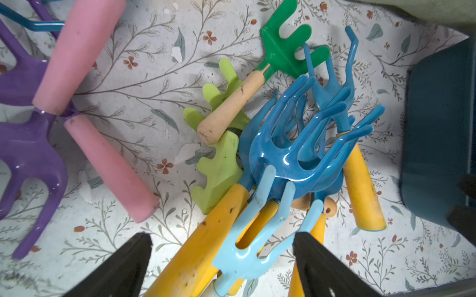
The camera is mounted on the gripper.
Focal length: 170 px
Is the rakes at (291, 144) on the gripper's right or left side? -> right
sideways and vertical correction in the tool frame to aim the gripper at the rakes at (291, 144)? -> right: 0.060 meters, up: 0.021 meters
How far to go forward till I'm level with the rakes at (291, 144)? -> 0.077 meters
